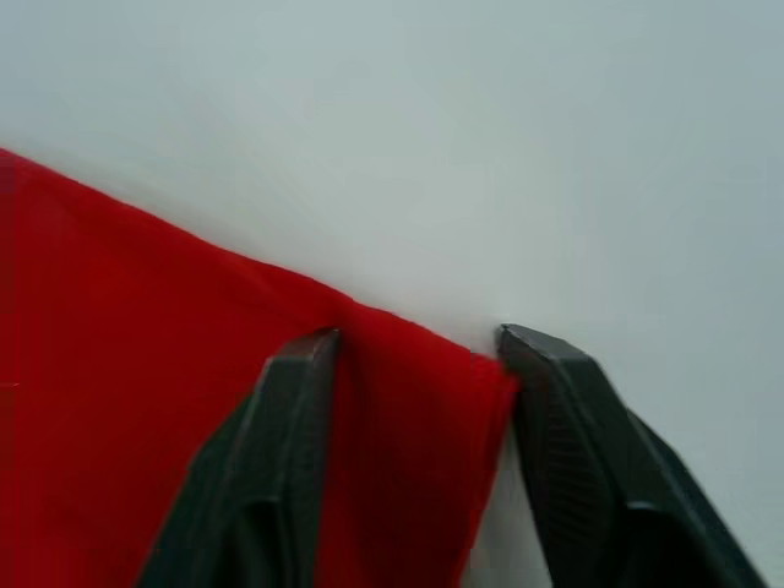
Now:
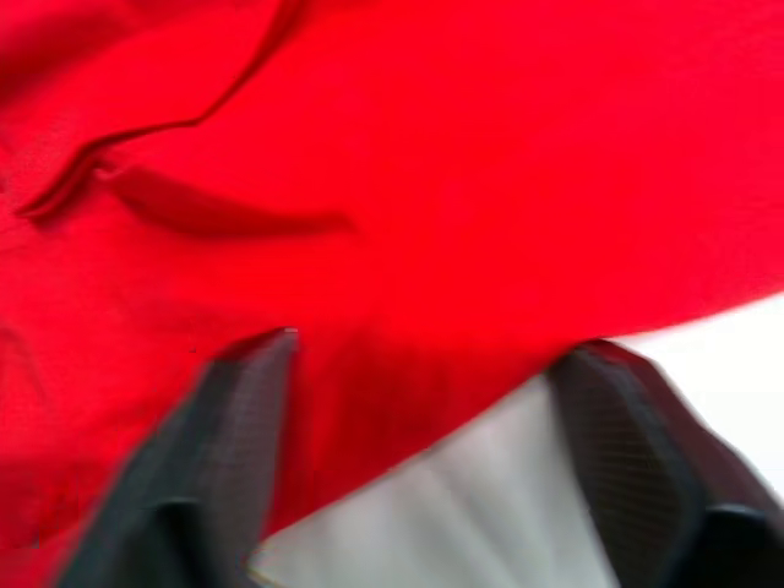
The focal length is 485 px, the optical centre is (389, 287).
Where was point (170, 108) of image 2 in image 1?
out of view
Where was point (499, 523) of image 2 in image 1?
out of view
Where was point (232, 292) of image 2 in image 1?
out of view
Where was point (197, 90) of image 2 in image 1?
out of view
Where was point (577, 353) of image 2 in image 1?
on the gripper
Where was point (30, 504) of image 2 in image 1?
out of view
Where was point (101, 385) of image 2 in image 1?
out of view
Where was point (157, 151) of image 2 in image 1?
out of view
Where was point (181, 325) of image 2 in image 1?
out of view
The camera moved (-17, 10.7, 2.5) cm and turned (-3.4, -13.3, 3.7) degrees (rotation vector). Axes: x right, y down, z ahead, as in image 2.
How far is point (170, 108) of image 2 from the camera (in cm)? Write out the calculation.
Same point in image 1: out of view, so can't triangulate
Depth ≈ 12.8 cm
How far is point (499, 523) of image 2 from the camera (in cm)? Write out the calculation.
Same point in image 1: out of view, so can't triangulate
Depth ≈ 9.8 cm
